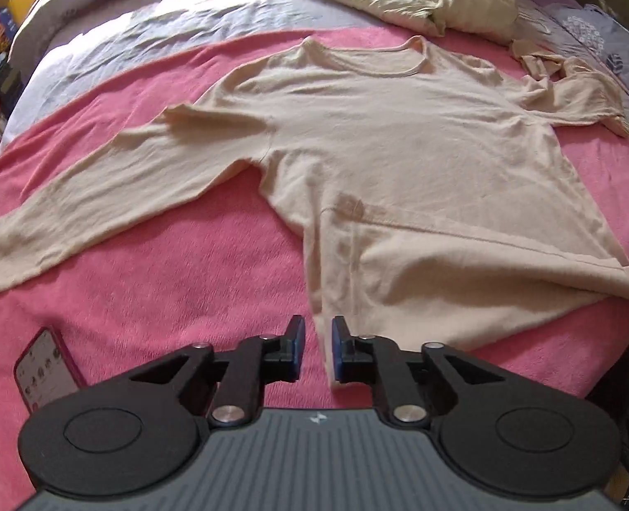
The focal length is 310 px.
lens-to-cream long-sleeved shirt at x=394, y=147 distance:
31 cm
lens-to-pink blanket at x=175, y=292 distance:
23 cm
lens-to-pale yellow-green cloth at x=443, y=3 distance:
39 cm
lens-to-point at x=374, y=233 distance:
26 cm
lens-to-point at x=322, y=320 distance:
22 cm
